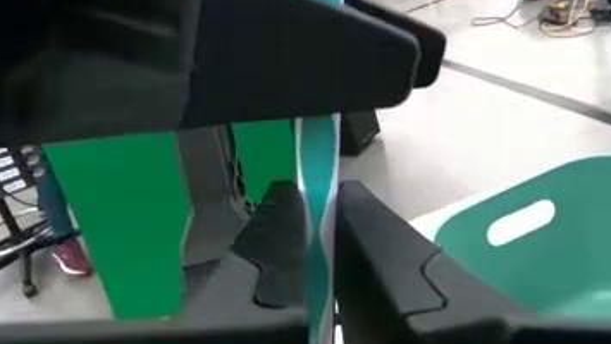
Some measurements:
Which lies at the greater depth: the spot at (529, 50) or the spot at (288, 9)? the spot at (529, 50)
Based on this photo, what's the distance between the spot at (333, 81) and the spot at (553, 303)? about 438 mm
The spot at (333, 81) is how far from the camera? about 97 mm
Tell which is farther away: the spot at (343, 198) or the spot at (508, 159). the spot at (508, 159)
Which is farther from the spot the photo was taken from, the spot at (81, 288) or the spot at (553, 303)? the spot at (81, 288)
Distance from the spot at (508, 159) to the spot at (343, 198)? about 2375 mm
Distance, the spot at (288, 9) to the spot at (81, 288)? about 2422 mm
